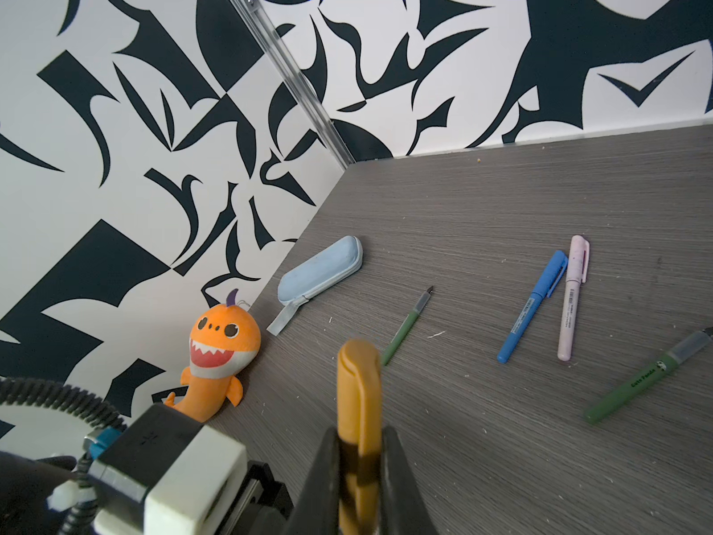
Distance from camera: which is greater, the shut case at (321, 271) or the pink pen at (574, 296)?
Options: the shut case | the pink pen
the shut case
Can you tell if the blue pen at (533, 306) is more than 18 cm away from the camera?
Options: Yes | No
Yes
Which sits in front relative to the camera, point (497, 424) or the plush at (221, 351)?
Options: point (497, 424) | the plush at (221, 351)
point (497, 424)
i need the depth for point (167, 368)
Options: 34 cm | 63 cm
63 cm
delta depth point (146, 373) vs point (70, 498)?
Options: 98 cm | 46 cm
46 cm
